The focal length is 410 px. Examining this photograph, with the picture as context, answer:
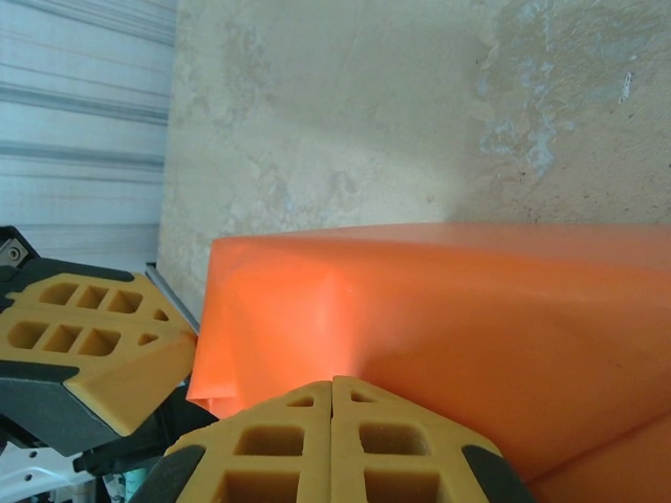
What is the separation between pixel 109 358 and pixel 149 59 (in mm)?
588

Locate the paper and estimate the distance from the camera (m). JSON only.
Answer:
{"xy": [472, 325], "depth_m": 0.069}

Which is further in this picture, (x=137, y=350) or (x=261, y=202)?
(x=261, y=202)

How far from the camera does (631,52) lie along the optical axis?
17.5cm

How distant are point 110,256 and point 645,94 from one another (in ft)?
2.331

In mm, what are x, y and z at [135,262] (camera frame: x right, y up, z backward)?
(-338, -23, -704)

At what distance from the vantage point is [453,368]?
7.2 centimetres

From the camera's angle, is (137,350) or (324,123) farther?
(324,123)

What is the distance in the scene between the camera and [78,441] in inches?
5.74

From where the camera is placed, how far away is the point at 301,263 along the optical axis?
0.106 metres

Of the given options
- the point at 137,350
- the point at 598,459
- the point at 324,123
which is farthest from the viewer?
the point at 324,123

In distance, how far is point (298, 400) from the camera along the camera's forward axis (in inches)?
3.18

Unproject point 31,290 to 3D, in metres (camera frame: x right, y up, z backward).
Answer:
(-0.108, -0.015, -0.147)

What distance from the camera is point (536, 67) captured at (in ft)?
0.673

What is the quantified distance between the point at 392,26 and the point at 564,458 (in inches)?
10.97

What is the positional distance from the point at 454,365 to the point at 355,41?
0.941ft

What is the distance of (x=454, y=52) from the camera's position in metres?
0.240

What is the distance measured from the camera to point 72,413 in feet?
0.438
